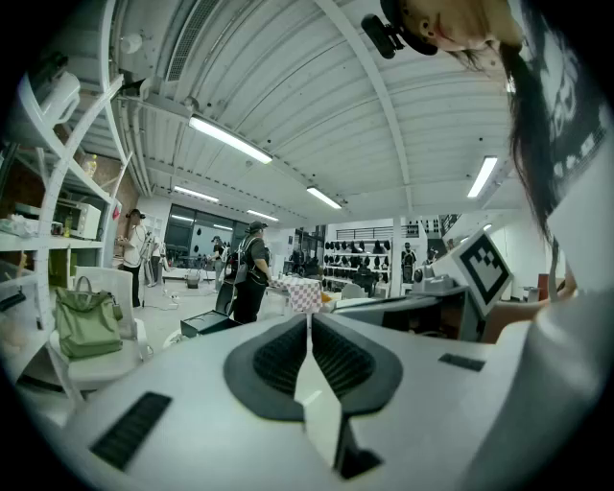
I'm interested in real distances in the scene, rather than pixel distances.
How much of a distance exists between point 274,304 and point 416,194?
165.37 inches

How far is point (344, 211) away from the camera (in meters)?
4.357

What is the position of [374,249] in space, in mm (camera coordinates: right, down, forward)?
(1756, 149, 3616)

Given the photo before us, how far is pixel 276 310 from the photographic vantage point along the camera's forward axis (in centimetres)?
283.4

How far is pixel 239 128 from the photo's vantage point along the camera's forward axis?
1647 millimetres

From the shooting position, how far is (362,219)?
428.0 centimetres

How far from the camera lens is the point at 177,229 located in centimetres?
364.6

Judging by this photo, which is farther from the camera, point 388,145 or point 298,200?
point 298,200

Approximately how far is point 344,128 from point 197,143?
7.986 ft

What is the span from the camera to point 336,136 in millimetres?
1770

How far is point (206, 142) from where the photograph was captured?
1.853 meters

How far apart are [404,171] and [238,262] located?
281.3 cm

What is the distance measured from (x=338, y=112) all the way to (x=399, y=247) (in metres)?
3.665

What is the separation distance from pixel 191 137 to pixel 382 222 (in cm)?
545.7

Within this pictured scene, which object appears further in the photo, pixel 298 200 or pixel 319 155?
pixel 298 200

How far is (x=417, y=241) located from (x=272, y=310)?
17.950 ft

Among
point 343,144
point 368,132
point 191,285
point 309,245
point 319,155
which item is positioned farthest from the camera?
point 309,245

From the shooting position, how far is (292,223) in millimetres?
5036

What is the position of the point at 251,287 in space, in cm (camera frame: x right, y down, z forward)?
(-65.2, 50.1, 157.8)

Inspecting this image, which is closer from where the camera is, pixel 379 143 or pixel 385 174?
pixel 379 143

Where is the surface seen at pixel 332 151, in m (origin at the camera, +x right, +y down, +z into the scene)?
(0.393, -1.507, 2.083)

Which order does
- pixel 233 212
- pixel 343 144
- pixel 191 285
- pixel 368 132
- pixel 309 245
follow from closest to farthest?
pixel 368 132, pixel 343 144, pixel 191 285, pixel 233 212, pixel 309 245

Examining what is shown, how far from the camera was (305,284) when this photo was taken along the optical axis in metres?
2.055
